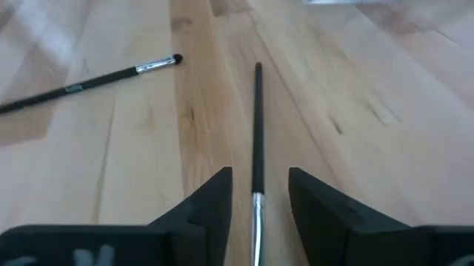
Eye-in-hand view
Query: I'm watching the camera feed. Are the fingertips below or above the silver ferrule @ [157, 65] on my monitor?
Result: below
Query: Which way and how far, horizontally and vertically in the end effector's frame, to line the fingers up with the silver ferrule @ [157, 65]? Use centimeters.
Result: 7.6 cm left and 4.0 cm up
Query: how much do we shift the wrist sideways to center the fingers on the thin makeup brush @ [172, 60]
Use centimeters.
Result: 6.4 cm left
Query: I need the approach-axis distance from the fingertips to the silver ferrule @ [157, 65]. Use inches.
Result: 4.1 in
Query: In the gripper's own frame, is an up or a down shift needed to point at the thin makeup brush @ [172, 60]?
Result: up
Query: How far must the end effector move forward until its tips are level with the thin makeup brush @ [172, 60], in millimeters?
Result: 108 mm
